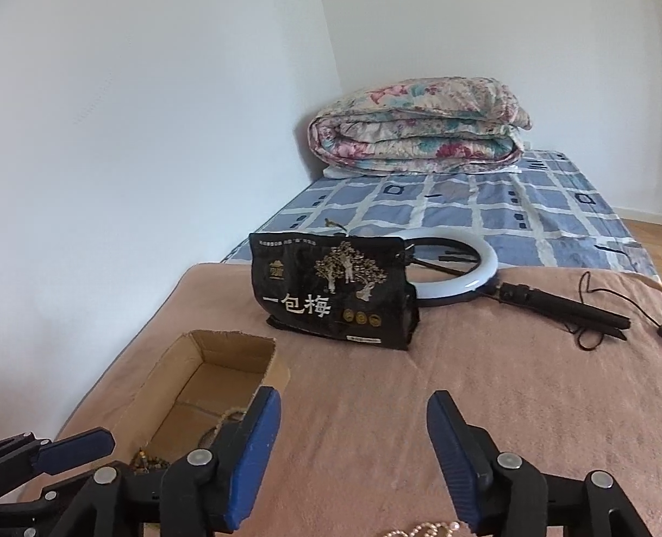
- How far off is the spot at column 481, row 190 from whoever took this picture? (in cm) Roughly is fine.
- 87 centimetres
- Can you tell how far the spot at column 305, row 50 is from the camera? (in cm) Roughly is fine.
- 114 centimetres
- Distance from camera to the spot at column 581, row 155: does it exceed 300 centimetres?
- no
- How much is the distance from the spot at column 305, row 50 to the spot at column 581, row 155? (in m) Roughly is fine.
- 1.29 metres
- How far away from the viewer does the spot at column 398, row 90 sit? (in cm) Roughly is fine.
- 97 centimetres
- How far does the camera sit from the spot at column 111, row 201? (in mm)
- 538 millimetres
